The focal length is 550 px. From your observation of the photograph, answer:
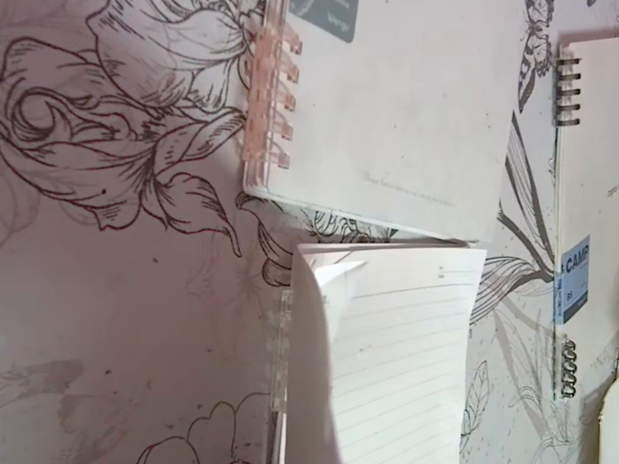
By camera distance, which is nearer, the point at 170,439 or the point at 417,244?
the point at 170,439

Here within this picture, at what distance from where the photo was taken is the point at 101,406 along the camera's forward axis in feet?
0.532

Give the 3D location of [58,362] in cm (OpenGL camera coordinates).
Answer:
(-6.9, -3.4, -15.2)

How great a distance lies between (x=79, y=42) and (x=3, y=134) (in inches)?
1.22

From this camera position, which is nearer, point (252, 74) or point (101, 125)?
point (101, 125)

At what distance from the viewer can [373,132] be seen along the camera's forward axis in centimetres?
23.1

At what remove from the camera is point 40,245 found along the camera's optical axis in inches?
5.78

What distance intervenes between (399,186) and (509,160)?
0.127 meters

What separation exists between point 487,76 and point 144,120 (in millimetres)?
200

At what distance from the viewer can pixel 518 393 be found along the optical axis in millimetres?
380

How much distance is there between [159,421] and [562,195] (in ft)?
1.088

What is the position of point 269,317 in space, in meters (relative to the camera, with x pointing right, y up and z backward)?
(-0.015, -0.030, -0.208)

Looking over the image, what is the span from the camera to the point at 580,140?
415mm

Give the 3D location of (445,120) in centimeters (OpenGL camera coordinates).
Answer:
(6.5, 5.0, -26.5)

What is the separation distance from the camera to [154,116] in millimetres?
168

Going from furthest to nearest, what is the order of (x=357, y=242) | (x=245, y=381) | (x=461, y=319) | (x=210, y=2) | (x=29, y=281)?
(x=461, y=319)
(x=357, y=242)
(x=245, y=381)
(x=210, y=2)
(x=29, y=281)

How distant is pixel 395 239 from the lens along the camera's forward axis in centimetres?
25.2

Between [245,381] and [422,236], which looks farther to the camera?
[422,236]

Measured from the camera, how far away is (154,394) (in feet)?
0.574

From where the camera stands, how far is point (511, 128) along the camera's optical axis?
338 millimetres

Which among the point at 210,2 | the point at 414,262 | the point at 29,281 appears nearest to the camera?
the point at 29,281

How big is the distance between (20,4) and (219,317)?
0.341 ft

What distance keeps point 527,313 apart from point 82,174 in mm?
319
